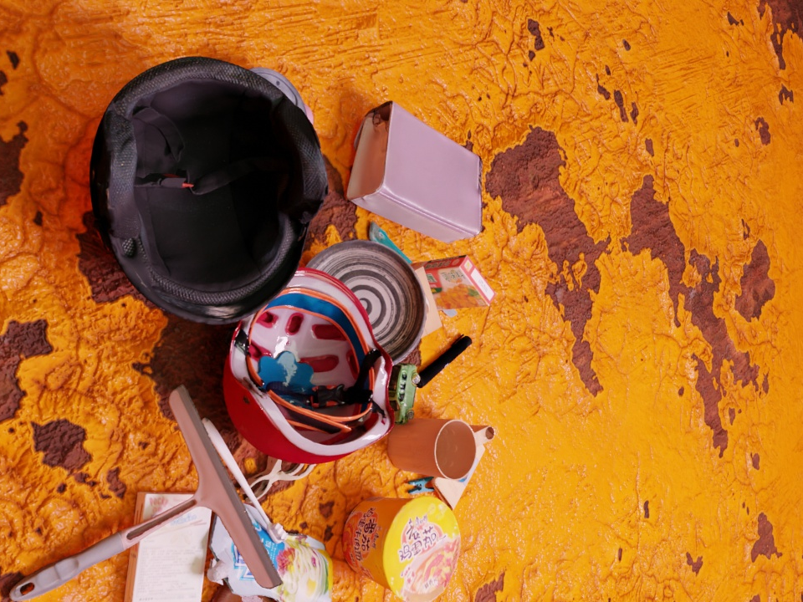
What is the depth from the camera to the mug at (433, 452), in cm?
111.2
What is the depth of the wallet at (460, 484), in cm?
117.9
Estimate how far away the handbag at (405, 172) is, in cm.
112.5
